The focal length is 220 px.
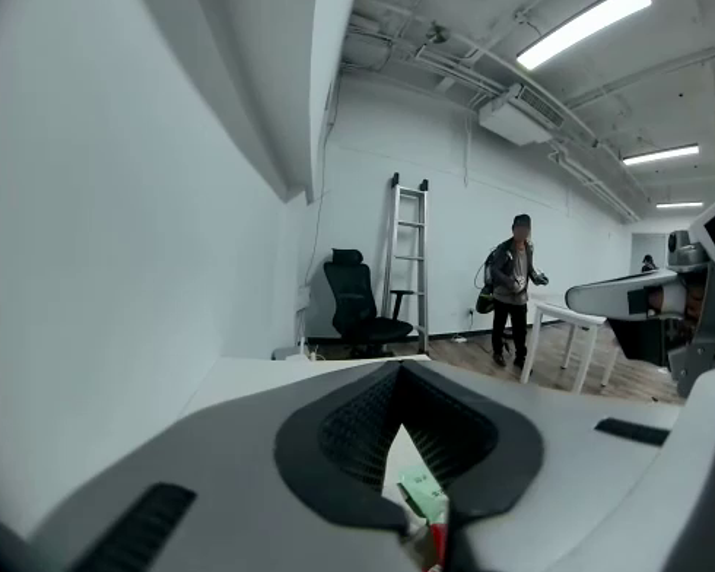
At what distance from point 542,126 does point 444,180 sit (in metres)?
1.69

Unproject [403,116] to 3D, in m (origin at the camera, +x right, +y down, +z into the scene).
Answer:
(0.487, -2.040, 2.139)

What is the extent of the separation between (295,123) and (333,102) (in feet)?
6.53

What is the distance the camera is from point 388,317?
7.487ft

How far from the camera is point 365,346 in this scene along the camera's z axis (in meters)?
2.14

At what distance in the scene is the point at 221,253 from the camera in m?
0.55

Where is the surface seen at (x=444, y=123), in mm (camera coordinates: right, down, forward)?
(1067, -2108, 2232)

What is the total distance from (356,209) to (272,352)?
155.6 centimetres

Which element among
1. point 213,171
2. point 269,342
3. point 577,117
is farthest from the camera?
point 577,117

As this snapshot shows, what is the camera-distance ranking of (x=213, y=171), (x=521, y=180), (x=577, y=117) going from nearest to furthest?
1. (x=213, y=171)
2. (x=577, y=117)
3. (x=521, y=180)

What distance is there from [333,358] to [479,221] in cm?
238.8

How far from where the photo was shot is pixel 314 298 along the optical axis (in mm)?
2263

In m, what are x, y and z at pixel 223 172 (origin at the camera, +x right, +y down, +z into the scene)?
(-0.336, -0.261, 0.469)

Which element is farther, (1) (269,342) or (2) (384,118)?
(2) (384,118)

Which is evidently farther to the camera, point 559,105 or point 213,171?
point 559,105

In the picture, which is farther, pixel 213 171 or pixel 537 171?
pixel 537 171

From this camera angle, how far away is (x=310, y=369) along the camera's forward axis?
0.58 meters

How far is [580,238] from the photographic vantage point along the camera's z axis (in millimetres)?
2965

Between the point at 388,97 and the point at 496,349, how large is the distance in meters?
3.27

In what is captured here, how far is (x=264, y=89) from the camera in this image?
45.7cm

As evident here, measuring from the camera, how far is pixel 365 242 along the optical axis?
7.476 feet

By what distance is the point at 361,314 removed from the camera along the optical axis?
2.09 metres

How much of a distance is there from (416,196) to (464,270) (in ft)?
3.64
